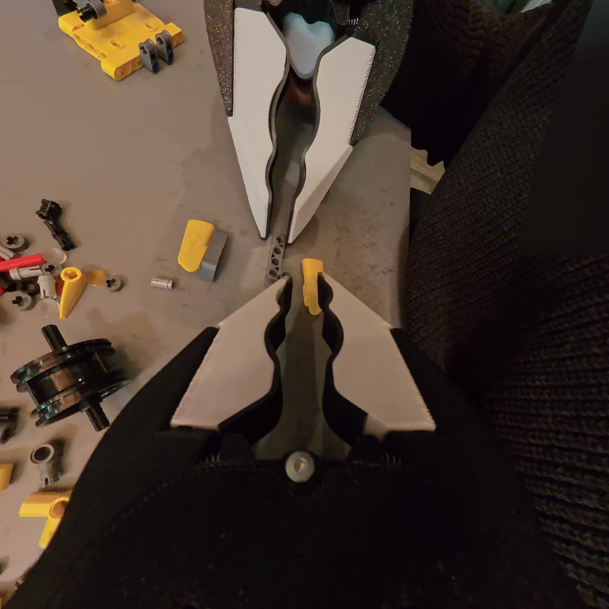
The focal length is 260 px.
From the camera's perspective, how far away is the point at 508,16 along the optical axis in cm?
21.8

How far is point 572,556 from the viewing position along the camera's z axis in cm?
9.2

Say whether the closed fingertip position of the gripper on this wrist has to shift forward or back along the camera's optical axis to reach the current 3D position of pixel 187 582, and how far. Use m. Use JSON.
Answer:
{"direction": "back", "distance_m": 0.114}

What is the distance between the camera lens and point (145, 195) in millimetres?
148

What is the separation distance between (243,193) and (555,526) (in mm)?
223

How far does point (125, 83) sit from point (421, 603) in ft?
0.852

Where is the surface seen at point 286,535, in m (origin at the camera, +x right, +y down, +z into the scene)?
(-0.003, 0.039, 0.043)

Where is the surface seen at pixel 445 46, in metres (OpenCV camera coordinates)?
(0.119, -0.218, 0.216)

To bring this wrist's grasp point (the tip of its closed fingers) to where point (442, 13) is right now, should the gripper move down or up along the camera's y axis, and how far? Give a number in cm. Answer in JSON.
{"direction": "up", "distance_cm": 21.6}

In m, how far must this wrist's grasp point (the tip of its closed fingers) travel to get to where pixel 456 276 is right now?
0.101

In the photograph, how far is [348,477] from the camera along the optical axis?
0.050 meters

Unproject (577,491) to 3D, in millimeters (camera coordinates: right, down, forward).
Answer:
(100, 69, 94)

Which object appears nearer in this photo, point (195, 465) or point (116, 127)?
point (195, 465)

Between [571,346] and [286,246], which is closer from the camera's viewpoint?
[571,346]

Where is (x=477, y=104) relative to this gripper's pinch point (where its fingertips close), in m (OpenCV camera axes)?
(0.159, -0.169, 0.082)

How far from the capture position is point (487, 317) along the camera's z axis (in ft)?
0.482

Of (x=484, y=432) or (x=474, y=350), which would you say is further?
(x=474, y=350)

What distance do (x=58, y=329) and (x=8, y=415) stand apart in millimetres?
36

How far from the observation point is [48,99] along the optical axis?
143mm

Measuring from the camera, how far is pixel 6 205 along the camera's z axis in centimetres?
12.2

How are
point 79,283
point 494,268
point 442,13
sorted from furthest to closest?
point 442,13 → point 494,268 → point 79,283

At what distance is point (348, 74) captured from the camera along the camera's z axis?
0.123 m

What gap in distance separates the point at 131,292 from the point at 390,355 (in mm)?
129

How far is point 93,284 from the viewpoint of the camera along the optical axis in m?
0.126

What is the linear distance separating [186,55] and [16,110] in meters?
0.117

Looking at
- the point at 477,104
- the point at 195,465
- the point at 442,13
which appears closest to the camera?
the point at 195,465

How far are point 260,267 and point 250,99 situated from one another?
0.281 feet
